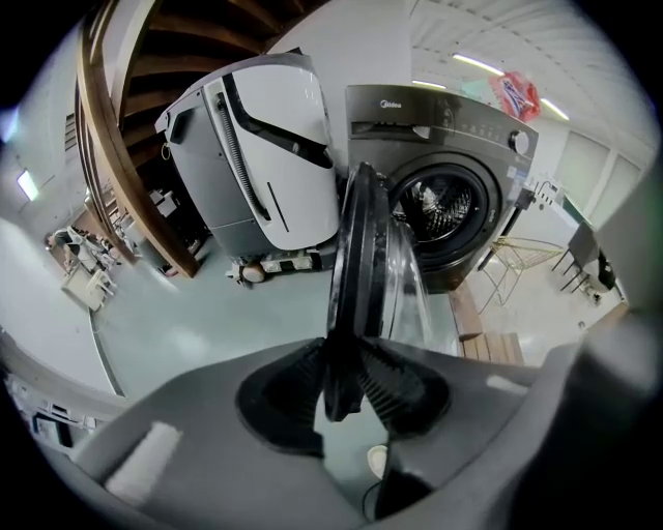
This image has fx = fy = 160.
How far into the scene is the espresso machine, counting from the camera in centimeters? I can't see the espresso machine here.
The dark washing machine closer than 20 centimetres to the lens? No
